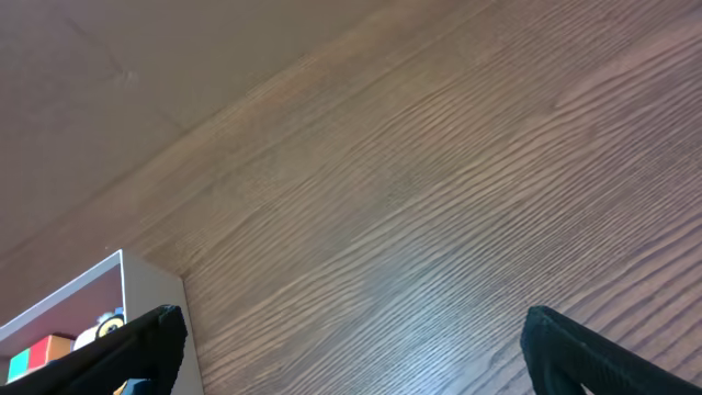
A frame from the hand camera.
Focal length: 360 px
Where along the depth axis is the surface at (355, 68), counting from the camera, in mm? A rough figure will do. 542 mm
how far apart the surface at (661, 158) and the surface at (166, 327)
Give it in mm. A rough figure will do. 405 mm
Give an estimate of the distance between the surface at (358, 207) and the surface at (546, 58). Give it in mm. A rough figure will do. 289 mm
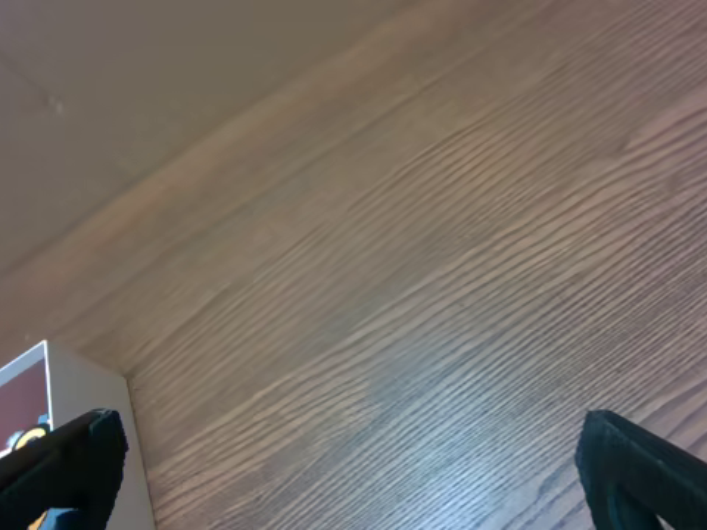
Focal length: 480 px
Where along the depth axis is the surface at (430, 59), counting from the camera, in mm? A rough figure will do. 537 mm
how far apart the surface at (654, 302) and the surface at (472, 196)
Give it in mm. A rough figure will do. 161 mm
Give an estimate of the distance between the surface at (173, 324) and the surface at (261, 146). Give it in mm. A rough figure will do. 232 mm
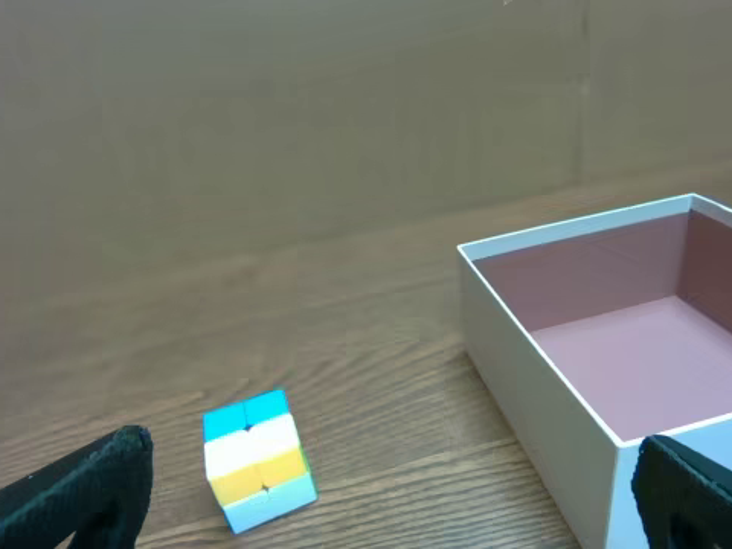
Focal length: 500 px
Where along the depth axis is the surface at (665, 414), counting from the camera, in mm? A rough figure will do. 296 mm
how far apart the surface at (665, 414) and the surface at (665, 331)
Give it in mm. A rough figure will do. 88 mm
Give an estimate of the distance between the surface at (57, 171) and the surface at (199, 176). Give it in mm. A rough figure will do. 144 mm
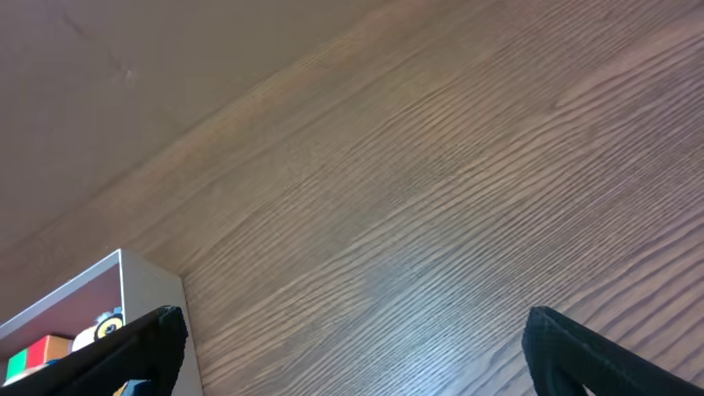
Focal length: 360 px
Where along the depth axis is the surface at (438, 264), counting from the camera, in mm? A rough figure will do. 338 mm
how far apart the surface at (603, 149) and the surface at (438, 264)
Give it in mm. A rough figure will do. 195 mm
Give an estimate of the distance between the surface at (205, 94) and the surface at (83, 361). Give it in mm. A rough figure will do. 590 mm
